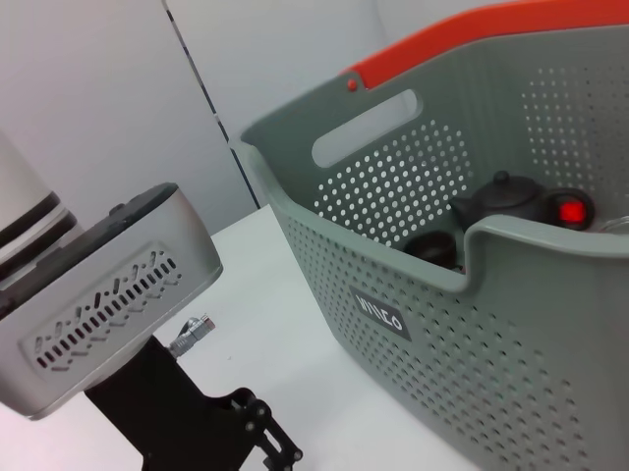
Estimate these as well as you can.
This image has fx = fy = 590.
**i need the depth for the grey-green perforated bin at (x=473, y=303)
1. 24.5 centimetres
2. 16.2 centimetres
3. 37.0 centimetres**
1

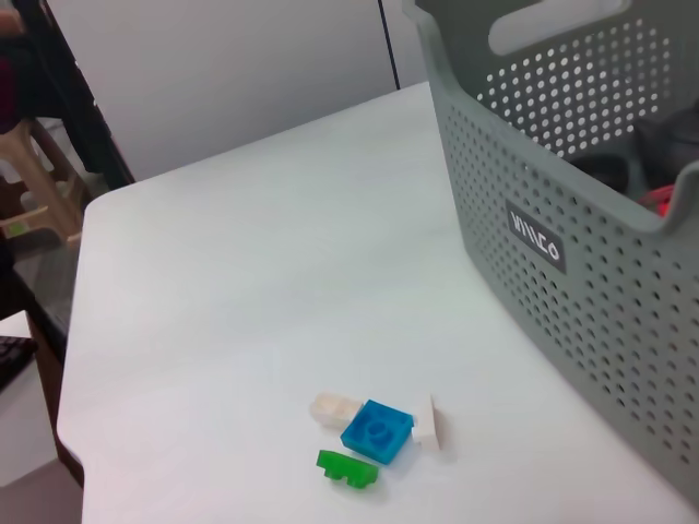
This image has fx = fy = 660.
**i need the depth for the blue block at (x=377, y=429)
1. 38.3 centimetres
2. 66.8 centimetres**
1

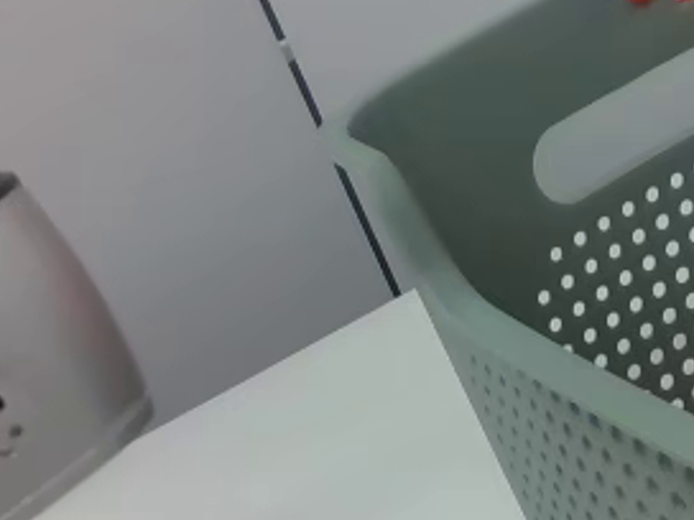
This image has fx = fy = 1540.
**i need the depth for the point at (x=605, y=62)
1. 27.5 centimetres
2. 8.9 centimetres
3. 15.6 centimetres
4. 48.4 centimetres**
4

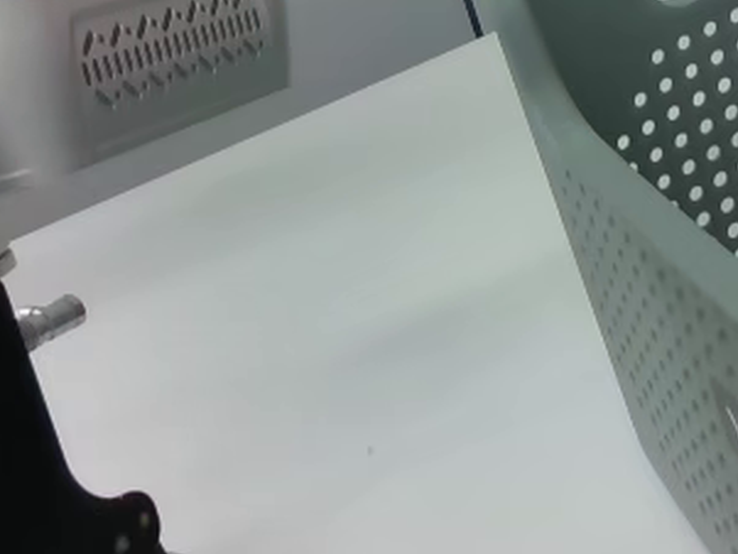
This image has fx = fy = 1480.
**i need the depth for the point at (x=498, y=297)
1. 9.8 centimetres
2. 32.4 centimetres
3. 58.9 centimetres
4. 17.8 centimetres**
3

